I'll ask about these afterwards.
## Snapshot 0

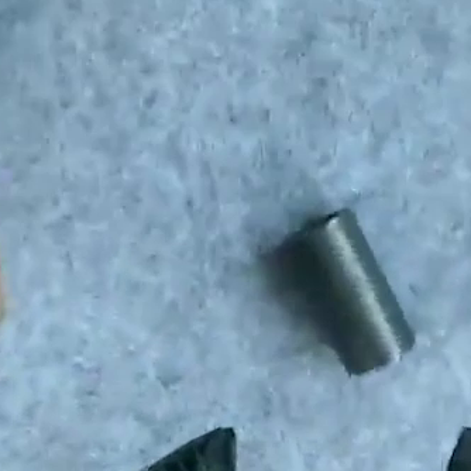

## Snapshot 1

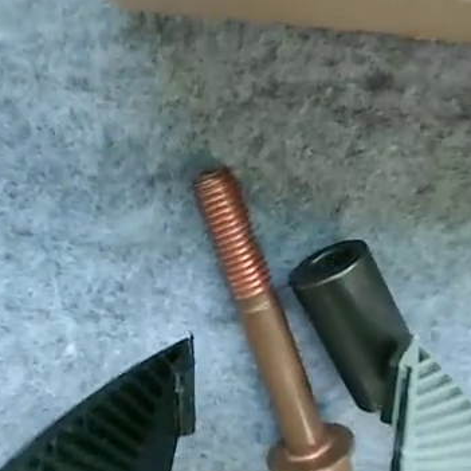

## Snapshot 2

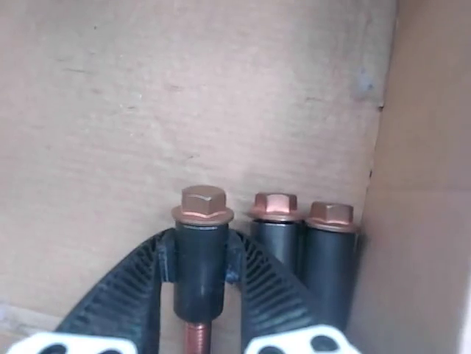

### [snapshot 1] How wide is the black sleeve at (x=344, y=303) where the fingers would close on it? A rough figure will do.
16 millimetres

